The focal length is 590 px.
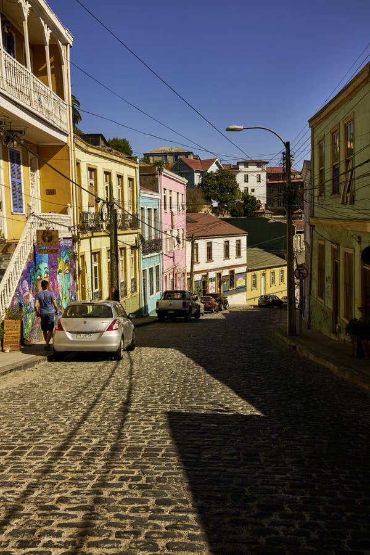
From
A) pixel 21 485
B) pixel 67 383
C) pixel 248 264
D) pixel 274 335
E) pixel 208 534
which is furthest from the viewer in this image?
pixel 248 264

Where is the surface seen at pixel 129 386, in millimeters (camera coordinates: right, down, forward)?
(-985, 1933, 10359)

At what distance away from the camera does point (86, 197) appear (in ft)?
81.1

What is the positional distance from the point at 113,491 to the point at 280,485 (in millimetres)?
1522

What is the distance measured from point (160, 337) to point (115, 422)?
1354cm

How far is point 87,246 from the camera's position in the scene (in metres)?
24.2

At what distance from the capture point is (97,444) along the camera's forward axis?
21.7 ft

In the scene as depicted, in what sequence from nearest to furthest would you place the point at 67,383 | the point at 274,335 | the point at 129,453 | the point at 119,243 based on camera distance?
the point at 129,453, the point at 67,383, the point at 274,335, the point at 119,243

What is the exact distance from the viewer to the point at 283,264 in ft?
208

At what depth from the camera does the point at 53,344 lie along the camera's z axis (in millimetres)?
13258

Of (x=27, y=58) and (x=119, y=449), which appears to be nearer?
(x=119, y=449)

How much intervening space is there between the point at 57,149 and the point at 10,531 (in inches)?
716

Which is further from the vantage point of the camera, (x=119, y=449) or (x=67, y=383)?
(x=67, y=383)

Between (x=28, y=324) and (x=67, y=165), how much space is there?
760cm

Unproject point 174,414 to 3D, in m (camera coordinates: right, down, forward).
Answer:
(-0.15, 1.90, 8.11)

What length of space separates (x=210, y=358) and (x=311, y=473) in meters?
8.87

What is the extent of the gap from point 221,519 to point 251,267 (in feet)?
188

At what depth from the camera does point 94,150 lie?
25.7 m

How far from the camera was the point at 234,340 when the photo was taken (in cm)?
1955

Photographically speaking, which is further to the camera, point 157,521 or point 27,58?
point 27,58

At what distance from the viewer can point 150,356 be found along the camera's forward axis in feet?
49.5

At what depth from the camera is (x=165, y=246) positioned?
138 ft

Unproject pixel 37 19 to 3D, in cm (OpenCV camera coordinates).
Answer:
(-457, -799, 1816)
